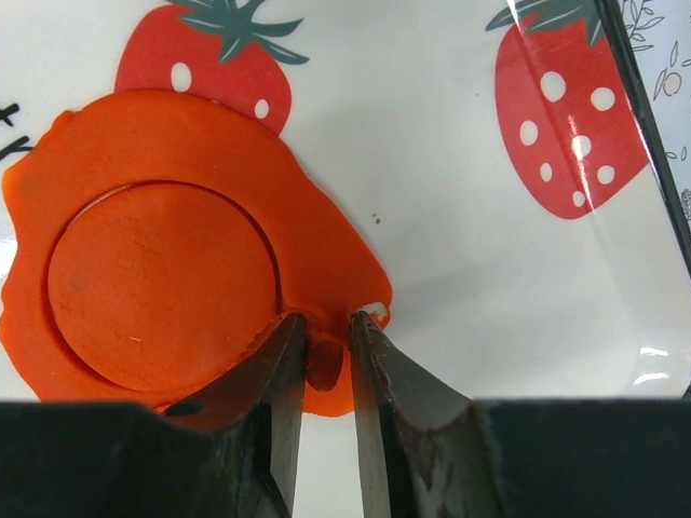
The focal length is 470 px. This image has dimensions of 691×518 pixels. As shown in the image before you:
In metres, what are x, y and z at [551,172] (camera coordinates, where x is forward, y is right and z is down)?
(0.161, 0.070, -0.030)

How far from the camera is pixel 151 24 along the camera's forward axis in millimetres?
121

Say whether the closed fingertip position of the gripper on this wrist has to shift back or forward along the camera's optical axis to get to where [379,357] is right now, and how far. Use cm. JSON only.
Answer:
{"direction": "back", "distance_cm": 4.8}

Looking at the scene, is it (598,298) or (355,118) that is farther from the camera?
(598,298)

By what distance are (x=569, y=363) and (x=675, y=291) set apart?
0.168 feet

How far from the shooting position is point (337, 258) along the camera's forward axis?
0.146 metres

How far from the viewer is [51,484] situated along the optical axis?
3.0 cm

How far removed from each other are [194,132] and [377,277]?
0.070 m

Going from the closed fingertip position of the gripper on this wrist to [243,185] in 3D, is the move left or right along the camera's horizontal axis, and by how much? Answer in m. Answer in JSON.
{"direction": "left", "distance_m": 0.024}

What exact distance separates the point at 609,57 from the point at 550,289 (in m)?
0.080

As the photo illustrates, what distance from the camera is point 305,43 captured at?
131 millimetres

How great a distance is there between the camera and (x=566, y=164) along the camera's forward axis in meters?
0.162

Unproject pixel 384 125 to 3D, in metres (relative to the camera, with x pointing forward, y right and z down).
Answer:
(0.144, 0.012, -0.041)

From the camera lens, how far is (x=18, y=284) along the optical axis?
127 mm

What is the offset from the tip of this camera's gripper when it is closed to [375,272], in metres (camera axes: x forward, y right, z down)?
(0.002, 0.015, -0.016)

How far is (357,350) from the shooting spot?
0.390 feet

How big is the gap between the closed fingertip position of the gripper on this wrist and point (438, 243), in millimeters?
46

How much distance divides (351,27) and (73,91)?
7.7cm

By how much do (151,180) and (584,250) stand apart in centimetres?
14.9

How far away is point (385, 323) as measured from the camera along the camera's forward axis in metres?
0.160

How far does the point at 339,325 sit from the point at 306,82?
74 millimetres

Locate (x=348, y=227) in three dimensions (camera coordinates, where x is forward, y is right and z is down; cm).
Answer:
(14.6, 0.1, -1.0)

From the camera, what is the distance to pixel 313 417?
16.1cm

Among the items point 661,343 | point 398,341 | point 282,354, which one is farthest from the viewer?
point 661,343

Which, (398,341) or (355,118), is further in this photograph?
(398,341)

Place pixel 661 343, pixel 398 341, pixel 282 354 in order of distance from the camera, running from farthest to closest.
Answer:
pixel 661 343, pixel 398 341, pixel 282 354

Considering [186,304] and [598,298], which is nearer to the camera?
[186,304]
